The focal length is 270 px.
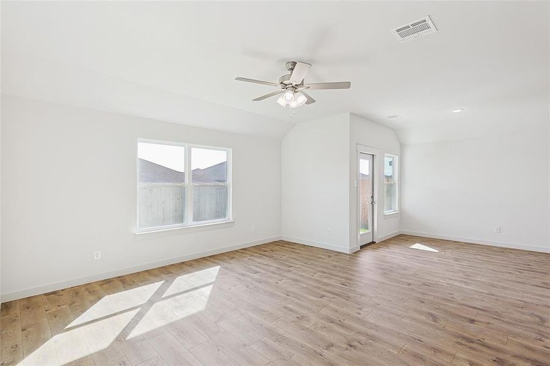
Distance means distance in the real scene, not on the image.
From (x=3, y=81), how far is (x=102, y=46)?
57.1 inches

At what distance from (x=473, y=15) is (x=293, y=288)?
3.39 meters

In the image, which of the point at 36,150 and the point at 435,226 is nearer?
the point at 36,150

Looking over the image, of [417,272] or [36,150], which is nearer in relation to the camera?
[36,150]

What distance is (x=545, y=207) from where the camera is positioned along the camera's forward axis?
555cm

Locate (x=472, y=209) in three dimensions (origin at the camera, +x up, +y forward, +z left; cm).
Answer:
(-63, 638, -467)

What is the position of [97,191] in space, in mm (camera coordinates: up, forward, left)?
(-119, 3902, 2564)

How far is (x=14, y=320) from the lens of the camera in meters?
2.75

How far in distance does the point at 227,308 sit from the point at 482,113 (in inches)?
222

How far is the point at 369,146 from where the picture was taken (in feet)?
19.5

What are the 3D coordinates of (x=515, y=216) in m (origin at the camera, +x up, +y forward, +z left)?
(-0.72, 5.87, -5.22)

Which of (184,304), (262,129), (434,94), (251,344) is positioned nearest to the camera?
(251,344)

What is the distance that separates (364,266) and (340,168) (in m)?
1.96

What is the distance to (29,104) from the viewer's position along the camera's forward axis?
3379mm

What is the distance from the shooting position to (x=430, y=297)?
131 inches

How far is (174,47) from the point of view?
2.70 meters

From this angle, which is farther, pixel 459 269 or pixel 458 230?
pixel 458 230

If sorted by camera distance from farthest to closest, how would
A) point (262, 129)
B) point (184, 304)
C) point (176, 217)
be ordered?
point (262, 129) → point (176, 217) → point (184, 304)

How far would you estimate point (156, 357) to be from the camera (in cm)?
218

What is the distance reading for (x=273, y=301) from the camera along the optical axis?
10.6ft

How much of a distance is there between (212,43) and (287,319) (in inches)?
113

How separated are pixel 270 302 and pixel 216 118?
10.9ft

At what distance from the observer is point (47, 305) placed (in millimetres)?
3107
